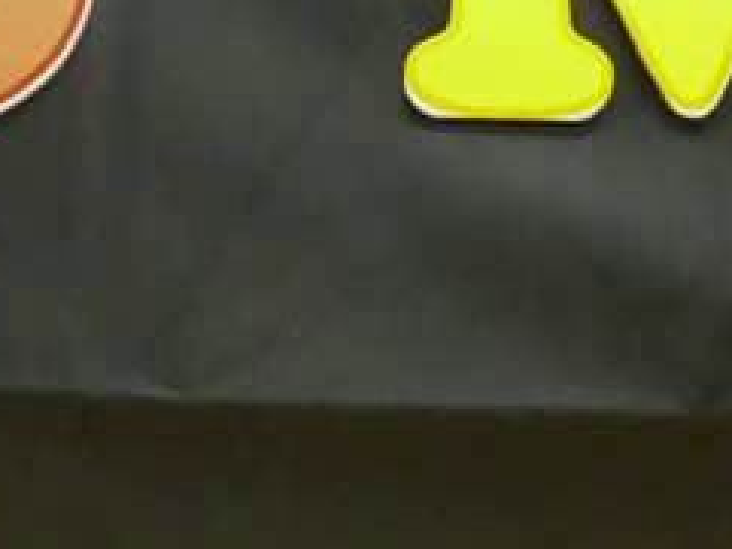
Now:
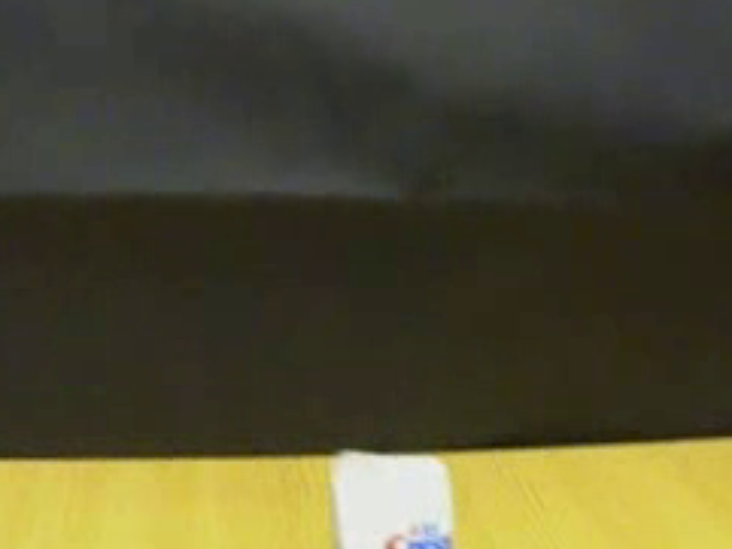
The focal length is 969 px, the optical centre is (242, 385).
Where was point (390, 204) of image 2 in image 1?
[668, 413]
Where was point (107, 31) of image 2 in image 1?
[393, 232]
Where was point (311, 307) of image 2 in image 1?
[586, 520]
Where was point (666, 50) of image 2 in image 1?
out of view
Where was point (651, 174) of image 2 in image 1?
out of view
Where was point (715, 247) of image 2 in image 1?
out of view
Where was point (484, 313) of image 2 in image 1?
out of view
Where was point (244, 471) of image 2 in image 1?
out of view
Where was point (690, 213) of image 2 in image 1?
out of view
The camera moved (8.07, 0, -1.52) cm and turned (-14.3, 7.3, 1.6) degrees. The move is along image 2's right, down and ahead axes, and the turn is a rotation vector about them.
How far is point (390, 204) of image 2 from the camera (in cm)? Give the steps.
Same point in image 1: (668, 413)
Lens distortion: too large to triangulate
Depth by eye ≈ 49.6 cm
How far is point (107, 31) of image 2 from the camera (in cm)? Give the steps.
Same point in image 1: (393, 232)
Lens distortion: too large to triangulate
Depth by eye ≈ 46.1 cm
